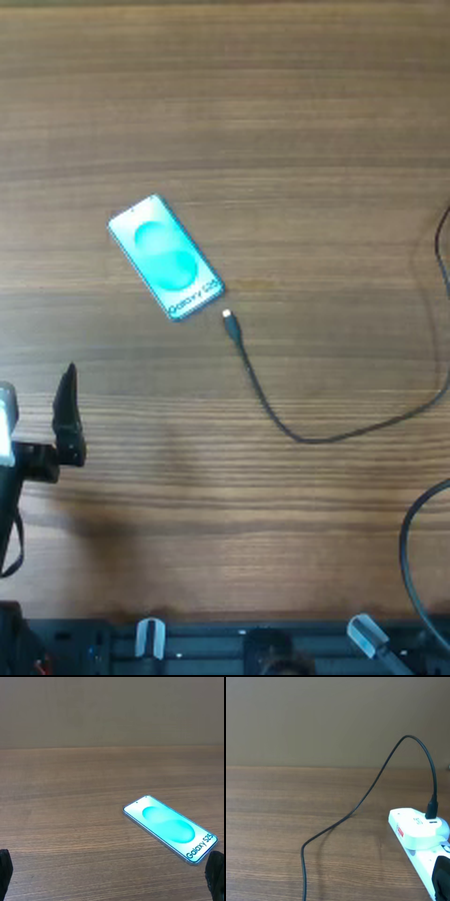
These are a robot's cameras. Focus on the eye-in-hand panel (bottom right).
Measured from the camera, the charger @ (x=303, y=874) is 29.4cm away.
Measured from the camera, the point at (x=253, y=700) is 53.6cm away.
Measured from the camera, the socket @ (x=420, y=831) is 30.3cm away.
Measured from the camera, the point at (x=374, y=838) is 36.4cm away.
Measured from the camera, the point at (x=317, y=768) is 60.8cm away.
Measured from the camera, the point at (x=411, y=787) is 52.2cm away.
